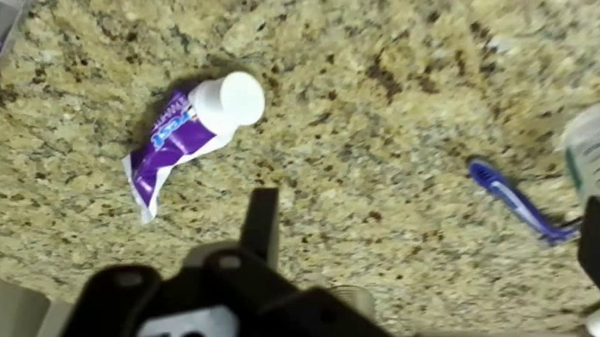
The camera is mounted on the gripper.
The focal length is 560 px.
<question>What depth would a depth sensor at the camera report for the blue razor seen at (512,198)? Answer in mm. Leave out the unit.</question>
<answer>397</answer>
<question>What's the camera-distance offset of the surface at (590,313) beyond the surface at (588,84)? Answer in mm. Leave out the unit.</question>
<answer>203</answer>
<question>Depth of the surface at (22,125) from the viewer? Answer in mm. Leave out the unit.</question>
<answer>385</answer>
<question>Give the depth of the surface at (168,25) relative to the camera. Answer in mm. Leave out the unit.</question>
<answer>319</answer>
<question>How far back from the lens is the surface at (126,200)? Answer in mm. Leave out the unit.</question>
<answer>438</answer>
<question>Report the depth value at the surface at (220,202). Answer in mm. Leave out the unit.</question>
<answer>434</answer>
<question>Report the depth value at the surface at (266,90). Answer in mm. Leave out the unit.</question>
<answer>350</answer>
